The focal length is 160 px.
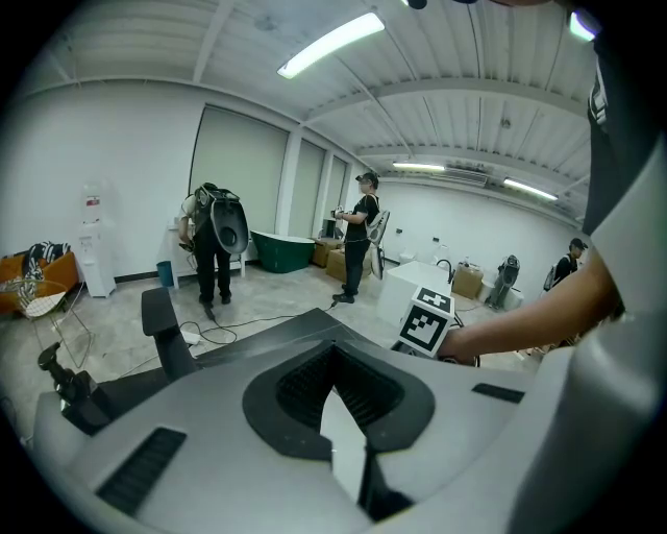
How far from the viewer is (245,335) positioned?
1.21m

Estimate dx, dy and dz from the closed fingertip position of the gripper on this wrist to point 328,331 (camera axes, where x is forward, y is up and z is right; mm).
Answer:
(323, -141, -14)

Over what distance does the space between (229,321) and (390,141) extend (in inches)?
161.94

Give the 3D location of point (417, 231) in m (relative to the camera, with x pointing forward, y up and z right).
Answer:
(4.119, 0.950, 2.479)

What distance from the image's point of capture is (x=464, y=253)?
132.96 inches

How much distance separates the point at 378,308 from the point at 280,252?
5.405 ft

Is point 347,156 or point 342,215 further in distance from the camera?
point 347,156

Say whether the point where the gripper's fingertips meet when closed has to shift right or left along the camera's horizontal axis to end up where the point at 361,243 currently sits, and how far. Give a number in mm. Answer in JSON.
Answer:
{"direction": "right", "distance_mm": 341}

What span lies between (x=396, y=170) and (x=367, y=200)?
350.1 centimetres

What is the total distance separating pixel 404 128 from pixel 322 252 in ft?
9.20

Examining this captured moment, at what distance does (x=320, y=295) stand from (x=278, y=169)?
2414 mm

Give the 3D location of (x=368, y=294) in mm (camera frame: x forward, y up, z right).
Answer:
(2389, -478, 586)

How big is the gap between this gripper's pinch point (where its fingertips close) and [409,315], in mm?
158

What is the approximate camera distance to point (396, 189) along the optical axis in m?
4.26

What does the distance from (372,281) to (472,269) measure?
2.58m

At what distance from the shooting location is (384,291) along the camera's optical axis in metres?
1.82

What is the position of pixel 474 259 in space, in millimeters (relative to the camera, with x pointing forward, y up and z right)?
(3201, 126, 3693)

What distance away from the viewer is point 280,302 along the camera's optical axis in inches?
70.47

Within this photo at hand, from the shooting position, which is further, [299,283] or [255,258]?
[255,258]

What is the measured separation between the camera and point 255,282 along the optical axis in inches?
83.62

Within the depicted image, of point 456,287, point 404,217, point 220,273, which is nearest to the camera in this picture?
point 220,273

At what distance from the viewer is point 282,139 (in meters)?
2.42

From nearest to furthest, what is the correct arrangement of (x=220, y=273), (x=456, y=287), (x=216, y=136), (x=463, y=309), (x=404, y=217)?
(x=220, y=273) → (x=216, y=136) → (x=463, y=309) → (x=456, y=287) → (x=404, y=217)

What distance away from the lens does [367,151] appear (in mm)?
3257

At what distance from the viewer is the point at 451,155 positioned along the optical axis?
2158mm

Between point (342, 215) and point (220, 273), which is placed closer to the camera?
point (220, 273)

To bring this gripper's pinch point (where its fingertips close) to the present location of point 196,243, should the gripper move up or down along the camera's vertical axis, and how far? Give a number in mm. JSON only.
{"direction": "up", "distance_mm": 230}
